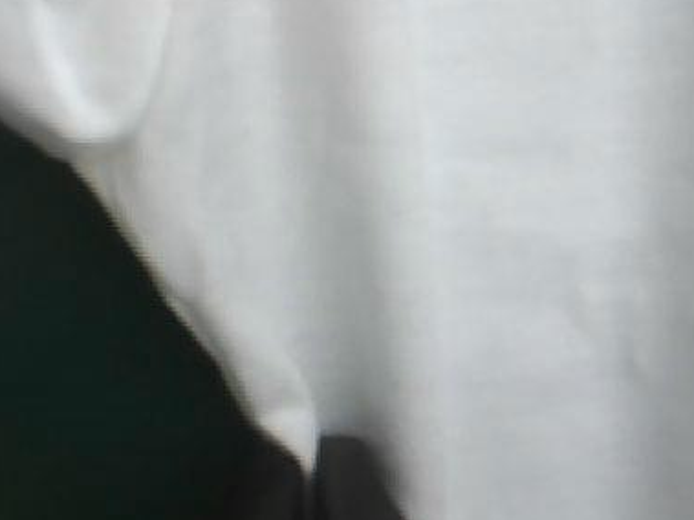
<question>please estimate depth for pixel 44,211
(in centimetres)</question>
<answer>About 10.5 centimetres.</answer>
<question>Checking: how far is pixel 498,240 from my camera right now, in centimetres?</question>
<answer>Its depth is about 11.7 centimetres.</answer>
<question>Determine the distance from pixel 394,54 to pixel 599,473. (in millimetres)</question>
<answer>I get 64 millimetres.</answer>
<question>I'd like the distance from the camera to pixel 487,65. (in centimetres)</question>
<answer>11.3 centimetres.</answer>
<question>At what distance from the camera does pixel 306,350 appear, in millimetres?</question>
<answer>It's 114 millimetres away.</answer>
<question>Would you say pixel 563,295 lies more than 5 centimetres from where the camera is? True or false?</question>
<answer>true</answer>
